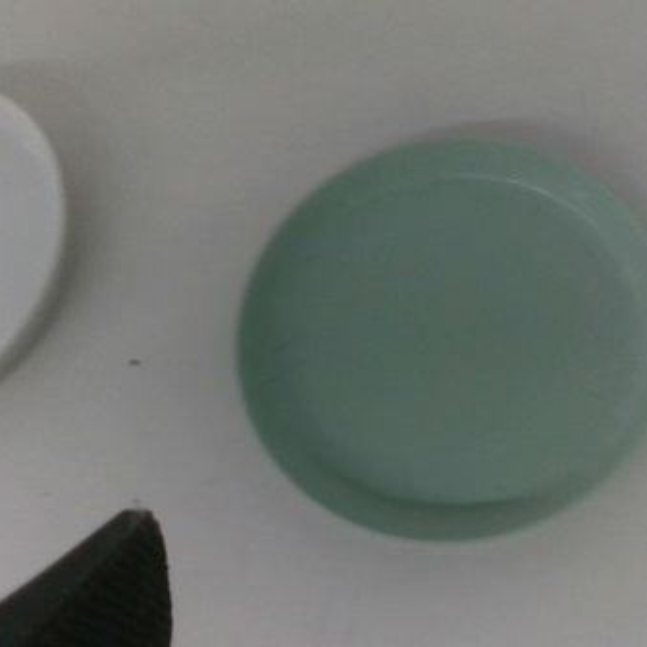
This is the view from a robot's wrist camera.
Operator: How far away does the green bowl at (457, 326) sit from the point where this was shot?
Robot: It's about 395 millimetres away.
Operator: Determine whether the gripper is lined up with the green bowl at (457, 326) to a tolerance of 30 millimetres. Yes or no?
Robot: No.
